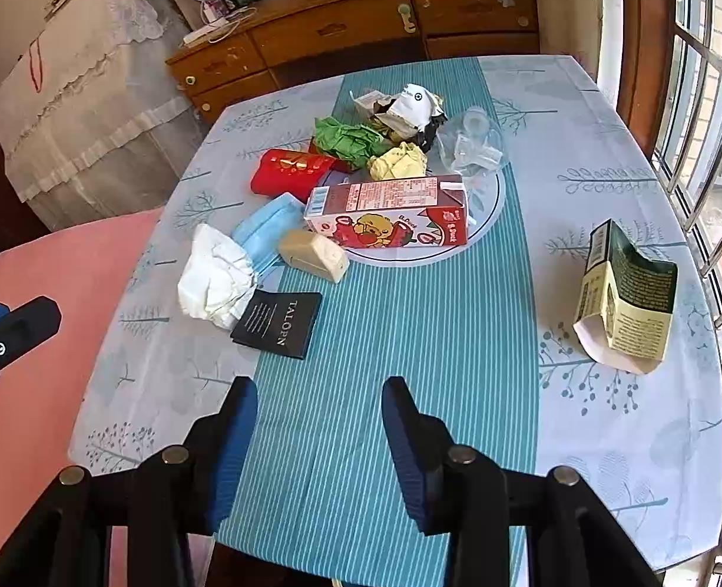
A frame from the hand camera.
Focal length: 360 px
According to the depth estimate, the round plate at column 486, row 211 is 12.8 inches from the camera.
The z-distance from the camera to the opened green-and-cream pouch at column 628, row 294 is 8.7 inches.
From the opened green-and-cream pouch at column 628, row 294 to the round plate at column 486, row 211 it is 6.1 inches.
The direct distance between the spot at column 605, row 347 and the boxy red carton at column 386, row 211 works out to 8.1 inches.
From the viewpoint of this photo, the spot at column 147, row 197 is 55.3 inches away.
